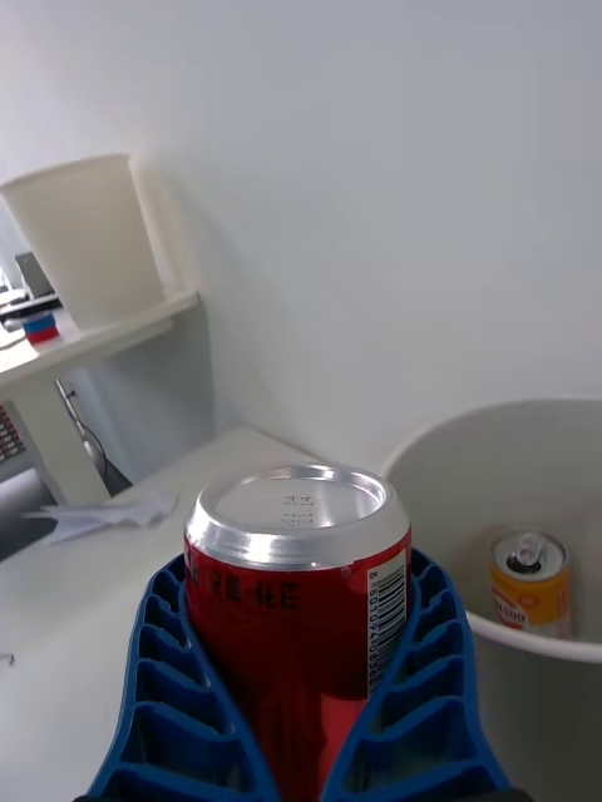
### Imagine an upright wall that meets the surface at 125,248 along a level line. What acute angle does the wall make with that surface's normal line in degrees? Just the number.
78

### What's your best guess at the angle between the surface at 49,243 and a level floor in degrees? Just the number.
78

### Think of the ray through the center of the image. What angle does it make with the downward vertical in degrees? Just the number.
65

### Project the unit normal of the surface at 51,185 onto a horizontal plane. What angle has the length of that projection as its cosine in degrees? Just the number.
12

